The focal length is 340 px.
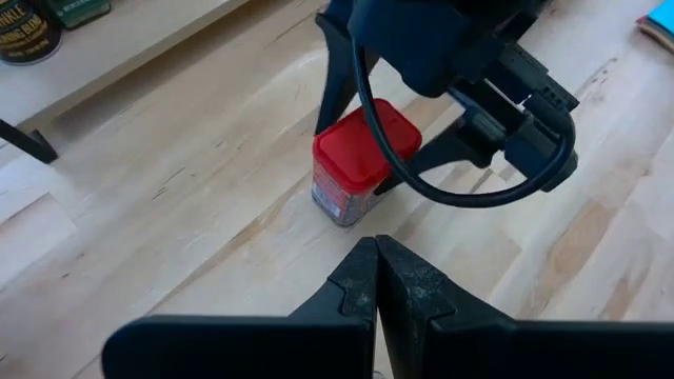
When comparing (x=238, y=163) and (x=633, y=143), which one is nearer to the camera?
(x=238, y=163)

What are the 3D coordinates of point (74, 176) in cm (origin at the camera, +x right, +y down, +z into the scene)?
(-21.8, -1.3, 27.7)

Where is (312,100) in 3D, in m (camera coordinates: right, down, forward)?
(-0.026, -0.088, 0.326)

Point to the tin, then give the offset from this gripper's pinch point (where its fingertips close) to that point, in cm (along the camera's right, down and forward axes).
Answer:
(362,156), offset (0.4, -4.1, 10.3)

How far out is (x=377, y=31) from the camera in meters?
0.134

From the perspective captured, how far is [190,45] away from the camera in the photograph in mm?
337

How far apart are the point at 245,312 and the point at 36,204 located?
7.40 inches

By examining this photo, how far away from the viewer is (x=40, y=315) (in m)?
0.238

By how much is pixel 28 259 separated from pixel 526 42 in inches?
19.96

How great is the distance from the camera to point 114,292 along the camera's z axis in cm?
24.7

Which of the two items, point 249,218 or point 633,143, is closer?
point 249,218

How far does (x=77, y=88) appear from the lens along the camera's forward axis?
259mm

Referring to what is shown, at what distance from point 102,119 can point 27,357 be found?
0.190 metres

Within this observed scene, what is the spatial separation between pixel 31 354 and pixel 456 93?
320 mm

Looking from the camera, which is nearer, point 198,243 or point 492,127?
point 492,127

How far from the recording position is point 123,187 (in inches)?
10.92

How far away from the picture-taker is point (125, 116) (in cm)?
30.2

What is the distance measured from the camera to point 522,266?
28.1 cm
